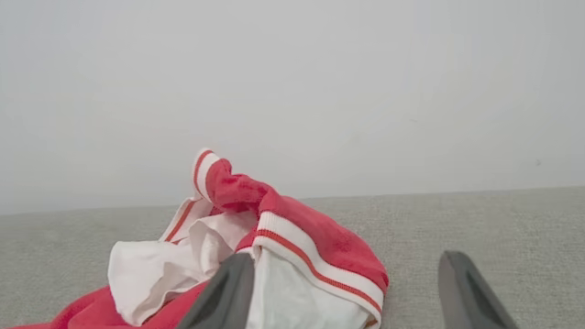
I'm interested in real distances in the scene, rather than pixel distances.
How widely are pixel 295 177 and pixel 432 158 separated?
0.180 meters

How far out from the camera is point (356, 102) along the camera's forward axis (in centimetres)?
55.2

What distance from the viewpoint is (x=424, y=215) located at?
36.6 cm

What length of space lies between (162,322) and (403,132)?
1.325 feet

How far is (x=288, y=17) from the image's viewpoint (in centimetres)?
52.2

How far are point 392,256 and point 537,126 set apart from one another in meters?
0.320

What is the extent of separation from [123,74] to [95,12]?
0.076 m

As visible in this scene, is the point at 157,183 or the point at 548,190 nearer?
the point at 548,190

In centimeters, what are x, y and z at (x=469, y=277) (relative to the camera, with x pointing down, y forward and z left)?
(2.3, 8.9, -3.6)

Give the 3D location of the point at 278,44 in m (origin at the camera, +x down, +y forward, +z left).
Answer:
(-0.139, 0.538, 0.016)

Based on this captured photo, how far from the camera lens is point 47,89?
615 millimetres

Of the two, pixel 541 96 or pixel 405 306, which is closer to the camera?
pixel 405 306

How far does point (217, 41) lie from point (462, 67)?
11.20 inches

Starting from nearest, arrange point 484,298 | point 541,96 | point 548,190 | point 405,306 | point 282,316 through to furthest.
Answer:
point 484,298, point 282,316, point 405,306, point 548,190, point 541,96

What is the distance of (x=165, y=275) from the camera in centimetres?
25.1

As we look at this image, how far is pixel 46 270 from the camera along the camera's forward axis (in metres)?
0.381

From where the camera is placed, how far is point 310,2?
0.510 meters

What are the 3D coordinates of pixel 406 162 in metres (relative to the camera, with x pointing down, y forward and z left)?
(-0.002, 0.572, -0.145)

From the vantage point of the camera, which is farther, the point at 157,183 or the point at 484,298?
the point at 157,183

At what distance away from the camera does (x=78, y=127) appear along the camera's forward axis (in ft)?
2.070

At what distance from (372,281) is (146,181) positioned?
47.3 cm

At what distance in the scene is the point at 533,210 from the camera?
1.151 ft

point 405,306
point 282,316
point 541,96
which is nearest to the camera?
point 282,316
